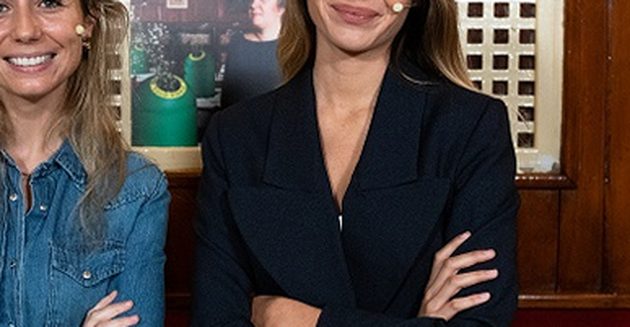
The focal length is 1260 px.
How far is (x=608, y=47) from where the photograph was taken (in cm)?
253

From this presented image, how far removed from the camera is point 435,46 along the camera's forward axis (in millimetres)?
1933

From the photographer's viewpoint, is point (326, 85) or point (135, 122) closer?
point (326, 85)

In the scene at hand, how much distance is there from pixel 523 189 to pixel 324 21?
835mm

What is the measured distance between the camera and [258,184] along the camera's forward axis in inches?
74.4

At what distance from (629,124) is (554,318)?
1.36ft

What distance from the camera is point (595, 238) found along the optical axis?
2.57 m

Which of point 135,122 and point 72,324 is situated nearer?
point 72,324

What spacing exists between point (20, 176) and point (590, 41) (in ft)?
3.98

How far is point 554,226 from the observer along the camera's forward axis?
2.56 meters

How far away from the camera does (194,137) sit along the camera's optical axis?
2519 millimetres

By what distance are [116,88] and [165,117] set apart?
0.12m

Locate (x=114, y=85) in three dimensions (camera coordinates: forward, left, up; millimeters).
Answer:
(2510, 401, 157)

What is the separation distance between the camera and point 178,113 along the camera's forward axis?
8.24ft

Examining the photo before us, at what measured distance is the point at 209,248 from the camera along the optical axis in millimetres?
1874

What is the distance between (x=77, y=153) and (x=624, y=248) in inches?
47.7

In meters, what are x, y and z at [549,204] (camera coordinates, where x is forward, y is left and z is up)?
(2.56, -0.47, -0.08)

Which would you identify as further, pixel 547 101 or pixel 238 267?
pixel 547 101

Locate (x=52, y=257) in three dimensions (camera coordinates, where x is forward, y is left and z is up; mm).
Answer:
(1819, 381, -138)

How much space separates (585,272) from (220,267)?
38.8 inches

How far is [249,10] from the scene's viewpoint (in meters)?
2.50
